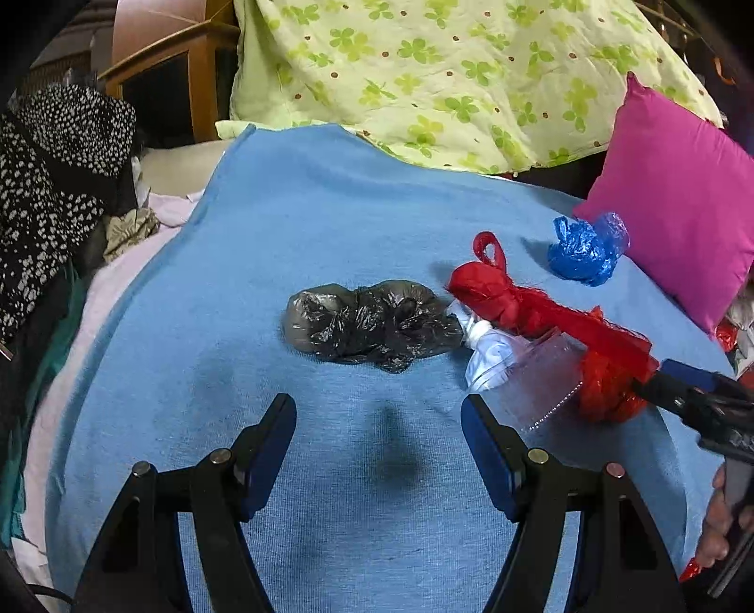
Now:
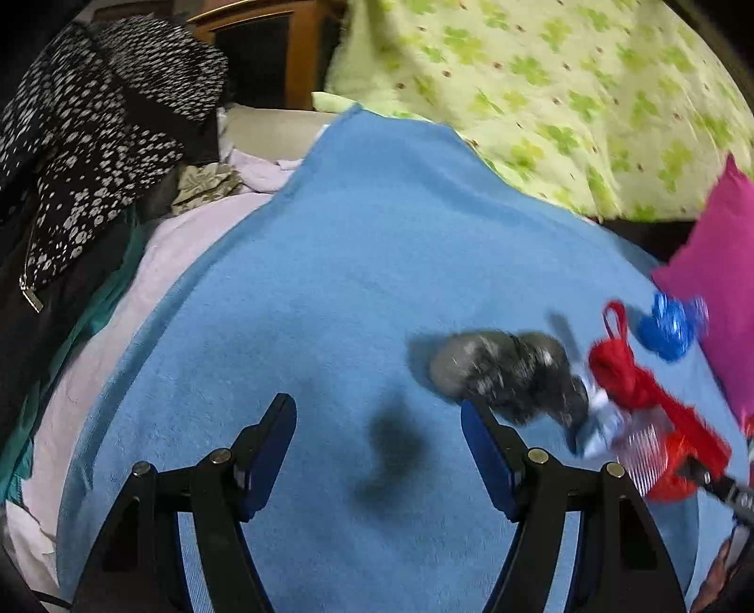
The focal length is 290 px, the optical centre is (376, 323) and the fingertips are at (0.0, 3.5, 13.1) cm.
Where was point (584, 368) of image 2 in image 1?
[459, 304]
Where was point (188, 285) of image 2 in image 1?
[117, 316]
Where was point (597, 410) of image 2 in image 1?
[477, 341]
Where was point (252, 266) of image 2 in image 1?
[171, 290]
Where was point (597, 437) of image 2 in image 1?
[483, 367]
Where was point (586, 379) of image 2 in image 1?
[463, 314]
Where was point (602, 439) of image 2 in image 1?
[490, 367]
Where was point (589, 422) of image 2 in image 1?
[475, 356]
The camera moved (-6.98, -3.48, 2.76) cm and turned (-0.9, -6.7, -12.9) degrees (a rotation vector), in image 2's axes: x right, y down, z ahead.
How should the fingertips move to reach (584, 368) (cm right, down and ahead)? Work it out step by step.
In image 1: (459, 304)
Lens distortion: too large to triangulate
Depth ~ 18.3 cm
Right of the camera ~ 16.3 cm
Down from the camera ~ 3.5 cm
From the fingertips = (right, down, depth) - fingertips = (16.3, 3.5, 18.3) - (0.0, 3.5, 13.1) = (16.3, 0.0, 5.2) cm
Between the fingers? no
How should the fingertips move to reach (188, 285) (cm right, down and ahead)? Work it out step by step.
In image 1: (117, 316)
Lens distortion: too large to triangulate
Depth ~ 21.3 cm
Right of the camera ~ -16.4 cm
Down from the camera ~ -3.3 cm
From the fingertips = (right, down, depth) - fingertips = (-16.4, -3.3, 21.3) - (0.0, 3.5, 13.1) = (-16.4, -6.8, 8.2) cm
Between the fingers? no
